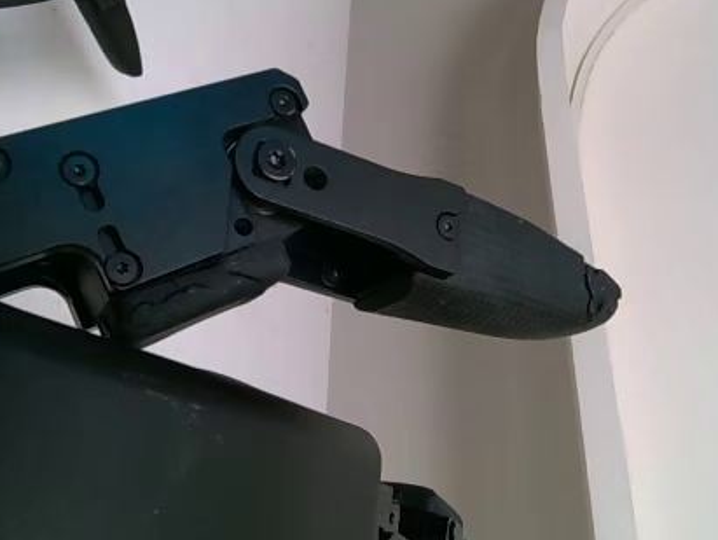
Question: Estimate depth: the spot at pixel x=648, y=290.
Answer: 844 mm

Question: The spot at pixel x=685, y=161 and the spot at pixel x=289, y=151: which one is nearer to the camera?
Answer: The spot at pixel x=289, y=151

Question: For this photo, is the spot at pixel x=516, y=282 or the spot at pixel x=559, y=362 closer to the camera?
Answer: The spot at pixel x=516, y=282

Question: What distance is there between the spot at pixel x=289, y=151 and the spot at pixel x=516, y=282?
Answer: 41 mm

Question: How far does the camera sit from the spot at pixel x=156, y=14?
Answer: 457 mm

